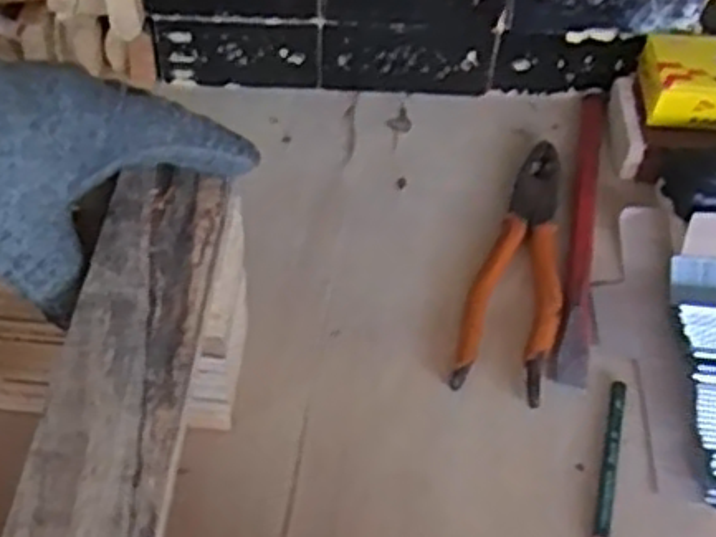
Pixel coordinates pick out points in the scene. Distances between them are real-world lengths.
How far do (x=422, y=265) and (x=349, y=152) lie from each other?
110 millimetres

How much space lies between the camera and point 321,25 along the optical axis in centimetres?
63.1

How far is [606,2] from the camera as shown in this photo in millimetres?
606

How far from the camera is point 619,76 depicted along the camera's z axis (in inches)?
25.35

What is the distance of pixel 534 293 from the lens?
21.55 inches

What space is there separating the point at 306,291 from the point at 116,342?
203 millimetres

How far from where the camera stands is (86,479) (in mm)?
318

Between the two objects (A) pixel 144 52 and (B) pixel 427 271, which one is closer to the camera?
(B) pixel 427 271

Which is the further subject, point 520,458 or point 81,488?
point 520,458

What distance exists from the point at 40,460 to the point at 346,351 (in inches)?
8.86

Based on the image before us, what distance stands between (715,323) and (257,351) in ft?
0.802

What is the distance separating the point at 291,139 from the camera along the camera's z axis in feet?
2.095

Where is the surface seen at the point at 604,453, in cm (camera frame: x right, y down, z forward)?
(12.3, 9.2, 48.5)

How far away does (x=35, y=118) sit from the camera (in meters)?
0.346

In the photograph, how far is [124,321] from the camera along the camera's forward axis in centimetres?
36.0

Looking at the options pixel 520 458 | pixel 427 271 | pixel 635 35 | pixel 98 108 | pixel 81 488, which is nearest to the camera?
pixel 81 488

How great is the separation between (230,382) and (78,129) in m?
0.168

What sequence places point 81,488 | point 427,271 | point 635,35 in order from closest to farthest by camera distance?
point 81,488 → point 427,271 → point 635,35

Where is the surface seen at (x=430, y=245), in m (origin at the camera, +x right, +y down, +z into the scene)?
(0.044, -0.014, 0.578)

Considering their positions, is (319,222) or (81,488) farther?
(319,222)

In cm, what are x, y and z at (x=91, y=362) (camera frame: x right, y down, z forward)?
(-10.0, 3.6, 34.9)

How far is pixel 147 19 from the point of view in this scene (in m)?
0.627

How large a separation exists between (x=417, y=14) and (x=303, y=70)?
92mm
